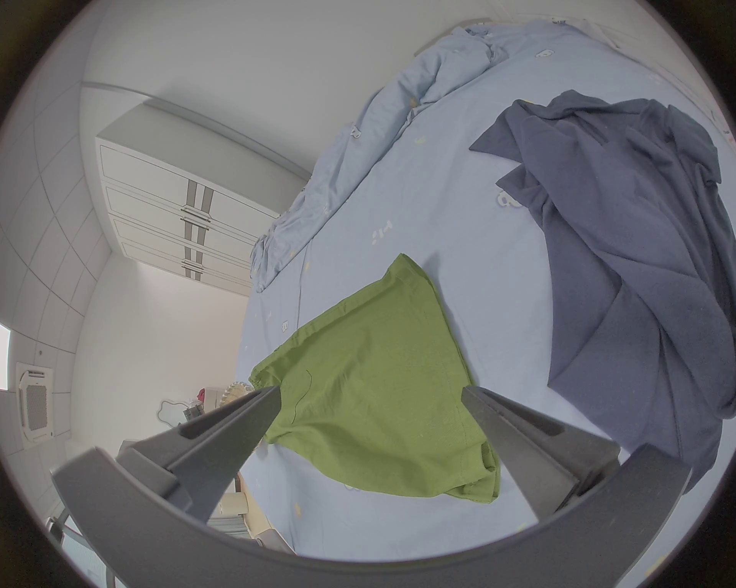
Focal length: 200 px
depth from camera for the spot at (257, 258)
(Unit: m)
1.074 m.
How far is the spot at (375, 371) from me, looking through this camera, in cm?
25.9 cm.
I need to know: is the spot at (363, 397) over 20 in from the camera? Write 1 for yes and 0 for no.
0
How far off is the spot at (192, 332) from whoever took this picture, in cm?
228.1 cm.
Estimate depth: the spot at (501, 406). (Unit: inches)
2.4 in.
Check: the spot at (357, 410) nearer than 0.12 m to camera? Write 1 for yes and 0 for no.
0
